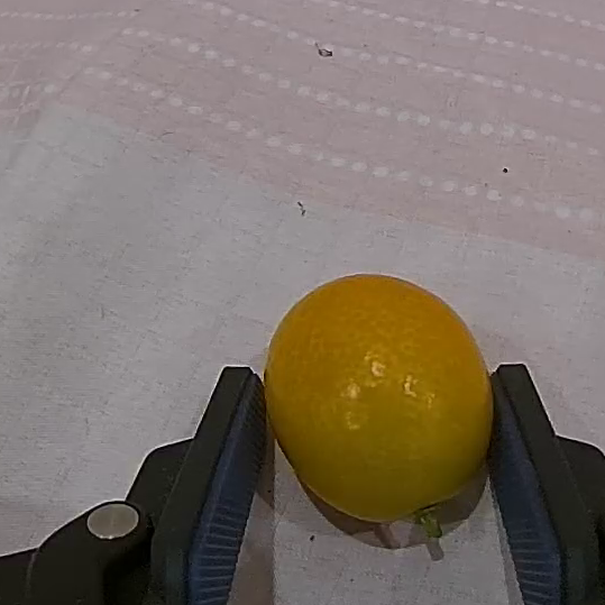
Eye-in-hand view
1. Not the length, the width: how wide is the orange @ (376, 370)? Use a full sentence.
The true width of the orange @ (376, 370) is 0.033 m.
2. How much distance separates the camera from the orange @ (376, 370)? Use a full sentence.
The distance from the camera to the orange @ (376, 370) is 0.095 m.
